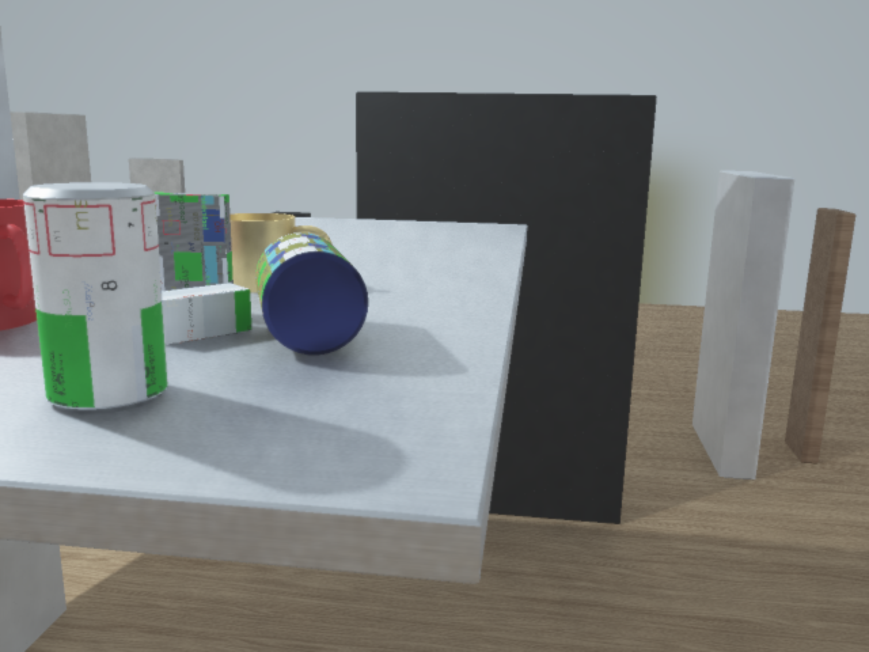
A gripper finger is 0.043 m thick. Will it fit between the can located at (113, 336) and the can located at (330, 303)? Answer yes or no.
yes
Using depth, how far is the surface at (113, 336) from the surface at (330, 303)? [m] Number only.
0.156
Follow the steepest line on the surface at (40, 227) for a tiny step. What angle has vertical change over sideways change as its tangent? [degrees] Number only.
90
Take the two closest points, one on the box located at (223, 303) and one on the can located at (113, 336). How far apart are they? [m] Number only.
0.077
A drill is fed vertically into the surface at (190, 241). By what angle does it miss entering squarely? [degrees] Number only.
90
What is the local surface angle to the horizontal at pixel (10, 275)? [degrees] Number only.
88
